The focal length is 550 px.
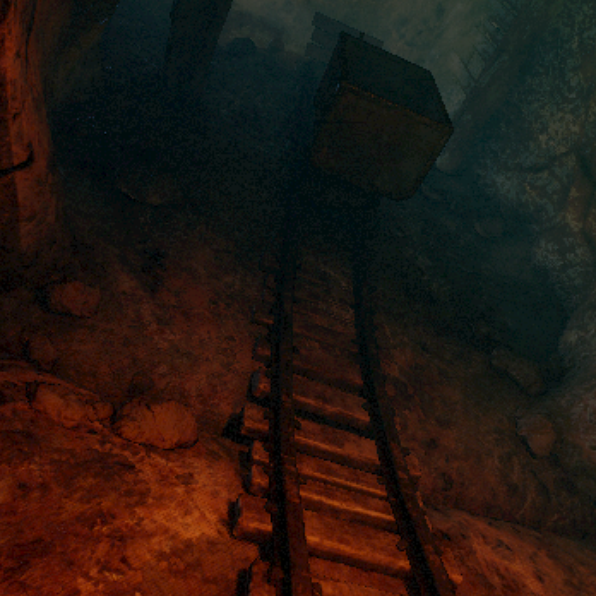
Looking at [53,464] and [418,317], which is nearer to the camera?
[53,464]

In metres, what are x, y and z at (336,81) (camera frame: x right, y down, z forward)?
(0.32, -1.86, 4.78)

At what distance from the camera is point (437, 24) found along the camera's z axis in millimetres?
10846

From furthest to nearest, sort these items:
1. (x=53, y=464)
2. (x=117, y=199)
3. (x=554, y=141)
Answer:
(x=554, y=141)
(x=117, y=199)
(x=53, y=464)

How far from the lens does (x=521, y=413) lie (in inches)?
176

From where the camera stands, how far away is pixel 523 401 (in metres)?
4.77

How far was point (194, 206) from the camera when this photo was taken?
4.99 meters

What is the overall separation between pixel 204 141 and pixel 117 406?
11.8ft

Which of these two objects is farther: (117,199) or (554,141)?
(554,141)

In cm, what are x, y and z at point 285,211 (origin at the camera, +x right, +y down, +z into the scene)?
(-14, -86, 551)

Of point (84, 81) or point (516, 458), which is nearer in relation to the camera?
point (516, 458)

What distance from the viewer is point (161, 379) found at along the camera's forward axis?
3458 millimetres

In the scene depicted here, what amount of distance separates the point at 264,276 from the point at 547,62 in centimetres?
587

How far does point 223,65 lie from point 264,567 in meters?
7.47

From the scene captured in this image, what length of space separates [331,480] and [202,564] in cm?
95

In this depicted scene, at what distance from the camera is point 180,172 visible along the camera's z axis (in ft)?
17.1

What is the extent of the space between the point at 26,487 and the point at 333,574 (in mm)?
1436

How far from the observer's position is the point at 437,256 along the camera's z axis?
6028 millimetres

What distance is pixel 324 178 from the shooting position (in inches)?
205

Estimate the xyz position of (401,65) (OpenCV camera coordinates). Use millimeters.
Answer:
(1045, -2357, 5691)

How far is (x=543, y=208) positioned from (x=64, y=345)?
650 centimetres

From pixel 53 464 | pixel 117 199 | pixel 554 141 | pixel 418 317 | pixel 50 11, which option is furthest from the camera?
pixel 554 141

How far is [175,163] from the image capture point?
17.3 ft
